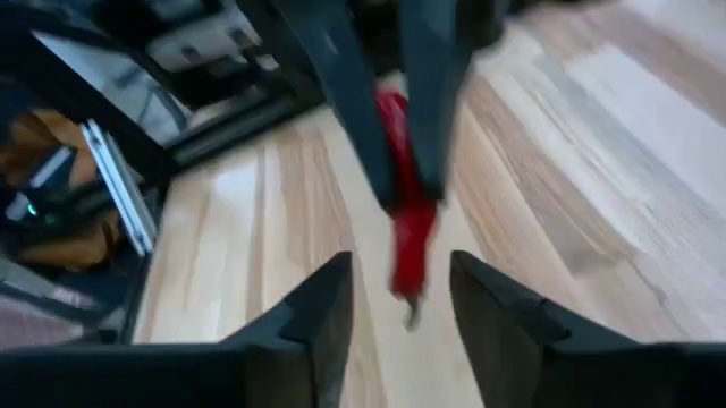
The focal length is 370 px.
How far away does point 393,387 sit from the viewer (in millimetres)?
227

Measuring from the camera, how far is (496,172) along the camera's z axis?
28.9cm

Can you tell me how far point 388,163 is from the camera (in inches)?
3.28

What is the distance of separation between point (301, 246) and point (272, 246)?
0.03 m

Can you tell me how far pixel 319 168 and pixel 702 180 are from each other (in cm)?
30.0

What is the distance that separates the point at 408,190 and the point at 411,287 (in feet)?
0.09

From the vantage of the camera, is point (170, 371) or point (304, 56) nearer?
point (170, 371)

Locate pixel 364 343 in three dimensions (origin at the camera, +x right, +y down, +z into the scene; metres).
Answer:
(-0.002, 0.094, 0.251)

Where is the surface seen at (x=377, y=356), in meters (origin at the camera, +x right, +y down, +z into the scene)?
(0.006, 0.099, 0.242)

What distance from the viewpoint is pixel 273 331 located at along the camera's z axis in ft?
0.20

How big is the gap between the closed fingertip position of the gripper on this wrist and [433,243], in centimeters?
17.0

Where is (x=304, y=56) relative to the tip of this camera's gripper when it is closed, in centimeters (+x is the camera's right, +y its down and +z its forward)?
(-3.1, -6.8, 1.1)

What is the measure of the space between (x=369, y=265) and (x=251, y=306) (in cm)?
10.9

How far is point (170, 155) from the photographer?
47.4 cm

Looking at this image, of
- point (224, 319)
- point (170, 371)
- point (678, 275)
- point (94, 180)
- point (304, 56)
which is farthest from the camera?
point (94, 180)

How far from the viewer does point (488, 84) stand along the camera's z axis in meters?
0.35

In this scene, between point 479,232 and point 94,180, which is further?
point 94,180

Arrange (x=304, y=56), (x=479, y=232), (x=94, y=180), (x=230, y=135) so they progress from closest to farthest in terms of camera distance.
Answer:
(x=304, y=56) → (x=479, y=232) → (x=230, y=135) → (x=94, y=180)

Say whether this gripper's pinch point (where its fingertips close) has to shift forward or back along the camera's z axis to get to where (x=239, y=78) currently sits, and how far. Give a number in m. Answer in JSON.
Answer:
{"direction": "forward", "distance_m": 0.048}

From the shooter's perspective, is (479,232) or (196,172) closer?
(479,232)

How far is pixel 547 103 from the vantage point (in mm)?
309

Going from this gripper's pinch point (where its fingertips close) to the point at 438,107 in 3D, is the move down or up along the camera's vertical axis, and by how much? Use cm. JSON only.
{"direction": "up", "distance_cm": 4.1}

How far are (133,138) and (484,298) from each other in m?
0.47

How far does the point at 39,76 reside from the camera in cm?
35.0

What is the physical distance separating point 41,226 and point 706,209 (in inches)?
28.96

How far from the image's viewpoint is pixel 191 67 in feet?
0.47

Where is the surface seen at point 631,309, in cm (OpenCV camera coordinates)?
(14.5, 5.7, 20.1)
